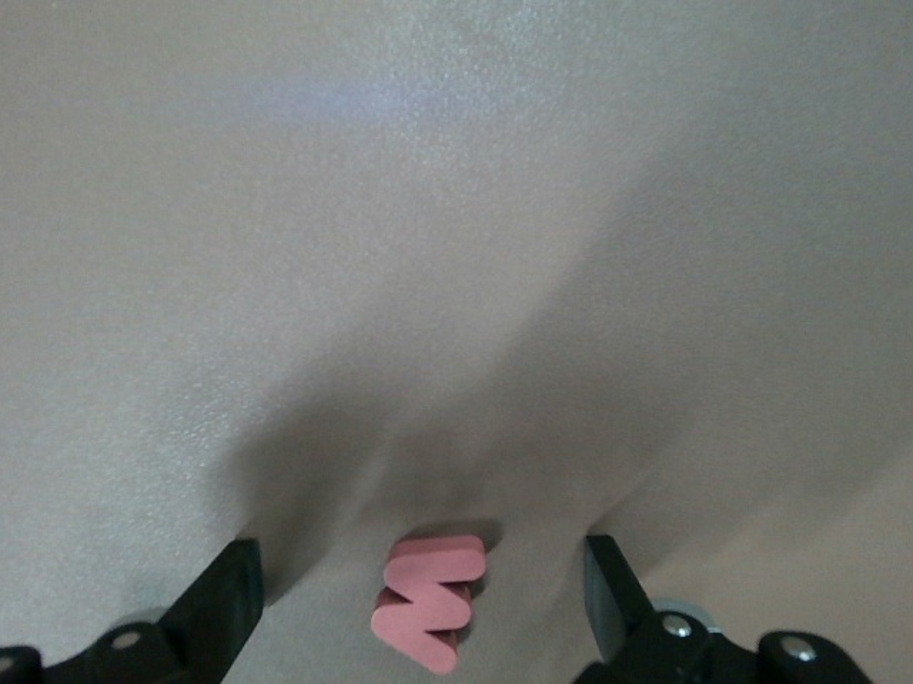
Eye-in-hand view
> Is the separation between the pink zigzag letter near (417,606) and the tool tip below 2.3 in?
Yes.
